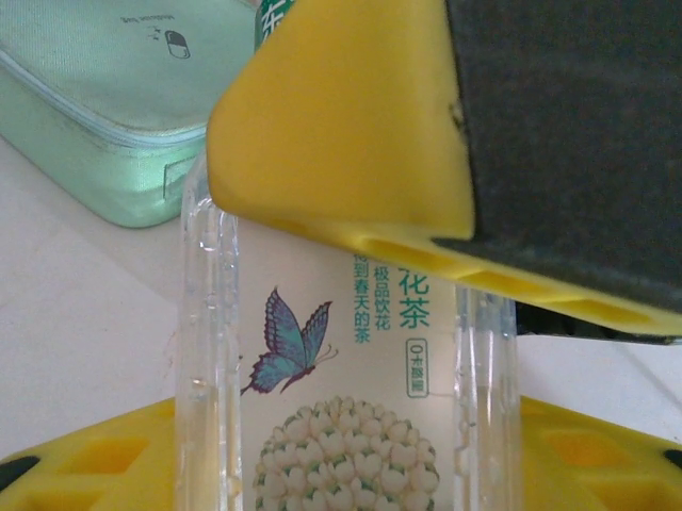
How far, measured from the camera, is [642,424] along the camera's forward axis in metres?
0.372

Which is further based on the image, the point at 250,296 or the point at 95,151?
the point at 95,151

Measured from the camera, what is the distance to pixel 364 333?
64 millimetres

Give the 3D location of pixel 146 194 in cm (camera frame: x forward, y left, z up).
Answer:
(30.3, 14.2, 4.4)

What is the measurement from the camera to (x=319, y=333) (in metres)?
0.064

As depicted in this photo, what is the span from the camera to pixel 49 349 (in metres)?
0.251

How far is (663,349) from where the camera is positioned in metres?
0.453

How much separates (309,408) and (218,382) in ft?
0.049

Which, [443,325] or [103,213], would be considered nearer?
[443,325]

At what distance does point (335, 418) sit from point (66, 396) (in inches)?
9.61

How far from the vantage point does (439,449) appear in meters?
0.062

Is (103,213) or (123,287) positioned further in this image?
(103,213)

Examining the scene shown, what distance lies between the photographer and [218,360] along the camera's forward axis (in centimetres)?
6.6

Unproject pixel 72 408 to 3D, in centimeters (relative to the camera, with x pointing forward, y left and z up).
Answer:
(23.6, 15.3, -8.7)

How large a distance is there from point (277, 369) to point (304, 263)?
17mm

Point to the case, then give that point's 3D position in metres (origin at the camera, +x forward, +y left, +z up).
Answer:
(96,128), at (0.264, 0.156, 0.080)

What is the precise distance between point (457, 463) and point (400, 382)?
0.048 ft

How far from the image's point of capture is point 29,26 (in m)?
0.297
